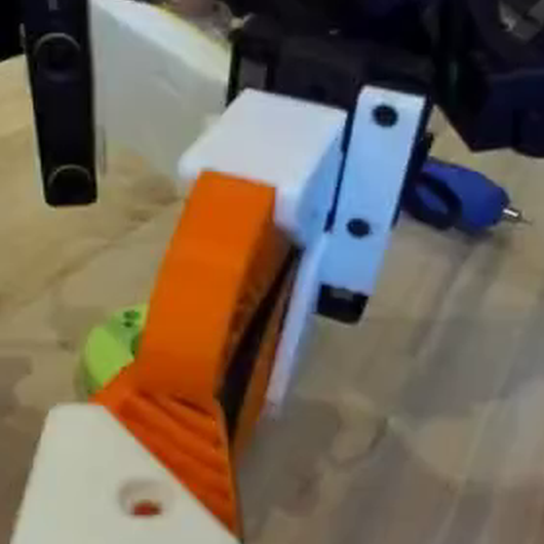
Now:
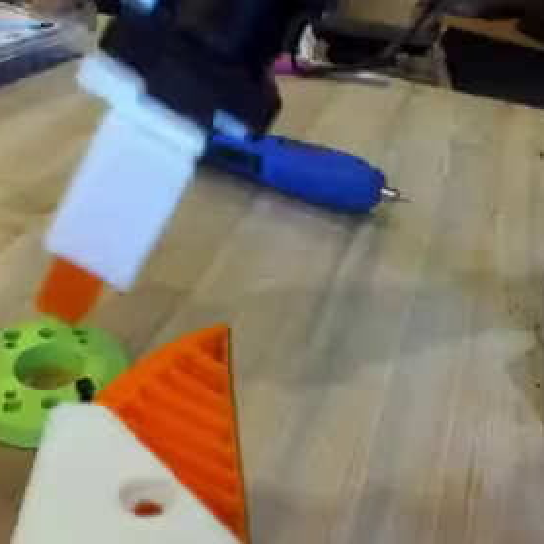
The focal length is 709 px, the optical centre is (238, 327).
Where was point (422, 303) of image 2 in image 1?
[536, 326]
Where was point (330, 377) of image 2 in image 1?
[434, 390]
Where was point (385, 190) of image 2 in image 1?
[507, 210]
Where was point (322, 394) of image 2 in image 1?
[425, 406]
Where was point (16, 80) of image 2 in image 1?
hidden
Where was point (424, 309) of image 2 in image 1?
[537, 332]
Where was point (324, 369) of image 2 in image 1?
[429, 381]
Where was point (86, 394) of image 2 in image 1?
hidden
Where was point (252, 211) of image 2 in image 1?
hidden
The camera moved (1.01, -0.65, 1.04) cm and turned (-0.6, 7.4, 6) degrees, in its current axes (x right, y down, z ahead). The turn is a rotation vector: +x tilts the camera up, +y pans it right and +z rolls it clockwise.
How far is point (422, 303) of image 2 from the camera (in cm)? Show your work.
Match in image 1: (536, 326)
Lens distortion: small
With the camera's turn undone = (536, 326) rotated by (0.6, -7.4, -6) degrees = (431, 294)
Disparity in x = 431 - 422 = 9 px, too small to triangulate
Depth ≈ 51.1 cm
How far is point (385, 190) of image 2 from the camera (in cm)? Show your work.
Match in image 1: (507, 210)
Lens distortion: small
With the camera's turn undone = (507, 210) rotated by (0.6, -7.4, -6) degrees = (394, 185)
Disparity in x = 394 - 385 = 9 px, too small to triangulate
Depth ≈ 60.3 cm
